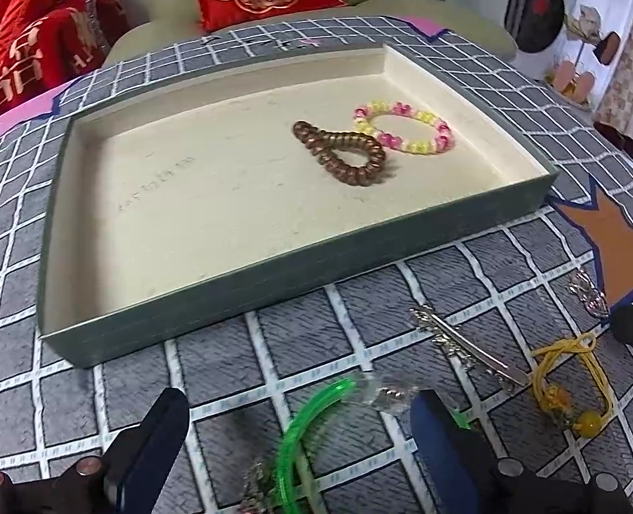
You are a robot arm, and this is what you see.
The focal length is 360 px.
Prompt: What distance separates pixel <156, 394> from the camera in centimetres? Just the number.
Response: 13.6

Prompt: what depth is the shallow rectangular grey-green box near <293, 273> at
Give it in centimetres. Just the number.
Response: 15.1

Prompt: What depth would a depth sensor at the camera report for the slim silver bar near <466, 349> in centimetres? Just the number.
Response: 15.2

